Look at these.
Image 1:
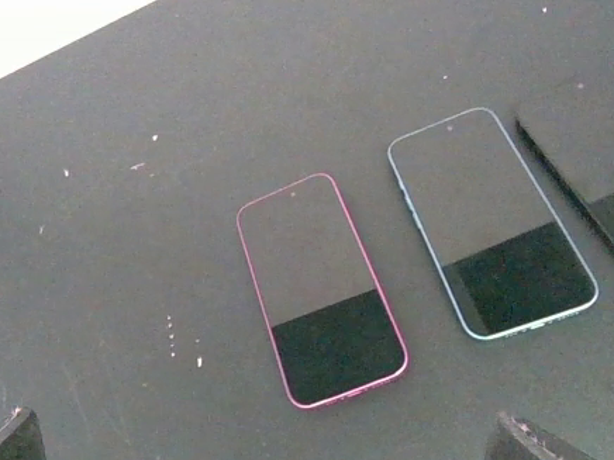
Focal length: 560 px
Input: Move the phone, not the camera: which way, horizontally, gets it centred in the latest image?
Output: left
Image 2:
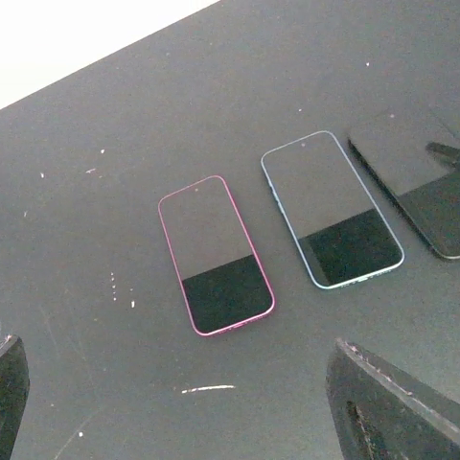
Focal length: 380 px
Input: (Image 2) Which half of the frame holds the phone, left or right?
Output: right
